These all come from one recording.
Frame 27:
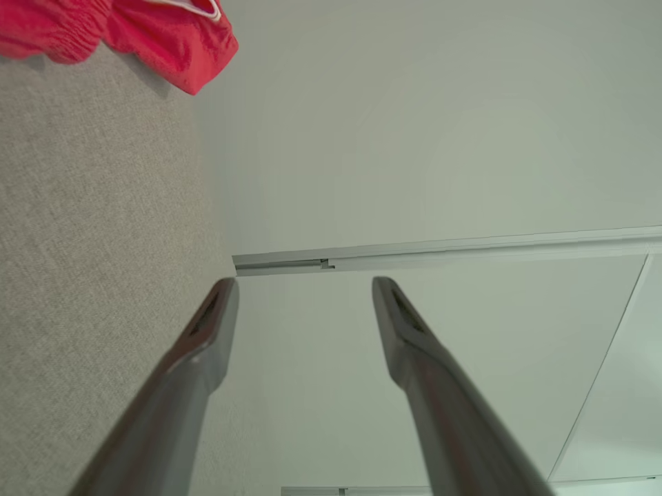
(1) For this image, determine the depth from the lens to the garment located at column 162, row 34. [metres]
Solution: 0.222 m
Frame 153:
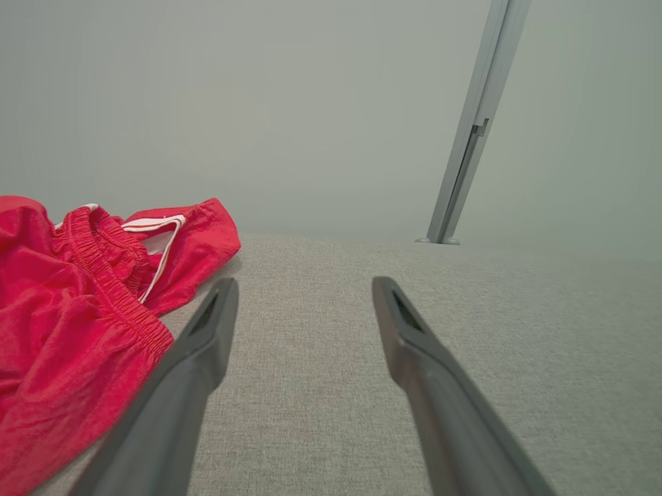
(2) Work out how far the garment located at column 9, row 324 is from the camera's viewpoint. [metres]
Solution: 0.175 m
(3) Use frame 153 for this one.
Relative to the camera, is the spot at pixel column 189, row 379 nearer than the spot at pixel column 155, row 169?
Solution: Yes
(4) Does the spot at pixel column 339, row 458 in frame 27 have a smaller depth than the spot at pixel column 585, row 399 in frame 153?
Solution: No
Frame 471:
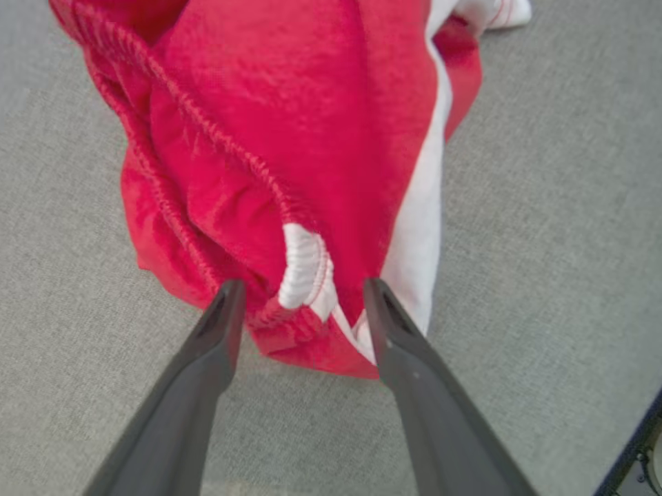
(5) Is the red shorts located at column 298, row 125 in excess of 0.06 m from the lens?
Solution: Yes
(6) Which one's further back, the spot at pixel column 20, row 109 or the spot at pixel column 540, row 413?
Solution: The spot at pixel column 20, row 109
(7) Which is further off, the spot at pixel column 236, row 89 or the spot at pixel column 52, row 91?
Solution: The spot at pixel column 52, row 91
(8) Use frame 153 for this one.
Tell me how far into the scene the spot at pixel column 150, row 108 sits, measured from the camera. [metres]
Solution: 0.618 m
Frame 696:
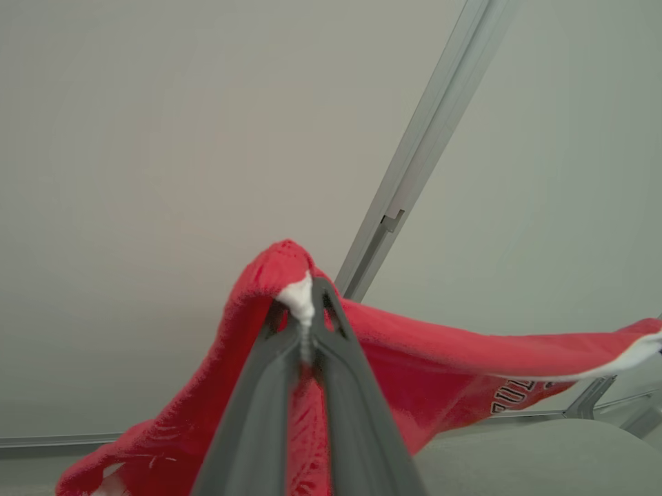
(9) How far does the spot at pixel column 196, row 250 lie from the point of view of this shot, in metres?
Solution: 0.372 m
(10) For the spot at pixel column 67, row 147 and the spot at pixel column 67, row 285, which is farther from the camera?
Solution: The spot at pixel column 67, row 285
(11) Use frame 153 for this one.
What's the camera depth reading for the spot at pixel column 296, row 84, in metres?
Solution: 0.625 m
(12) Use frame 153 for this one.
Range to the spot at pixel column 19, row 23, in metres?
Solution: 0.532 m
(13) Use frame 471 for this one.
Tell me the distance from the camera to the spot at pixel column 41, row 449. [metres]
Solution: 0.147 m
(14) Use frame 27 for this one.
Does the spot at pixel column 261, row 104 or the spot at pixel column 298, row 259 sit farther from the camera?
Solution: The spot at pixel column 298, row 259
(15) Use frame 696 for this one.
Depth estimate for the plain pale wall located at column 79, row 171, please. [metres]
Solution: 0.289 m
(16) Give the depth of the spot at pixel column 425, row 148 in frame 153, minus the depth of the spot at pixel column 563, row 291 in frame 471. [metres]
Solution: 0.563 m
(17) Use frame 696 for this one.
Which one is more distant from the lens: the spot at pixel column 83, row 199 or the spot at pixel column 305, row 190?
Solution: The spot at pixel column 305, row 190
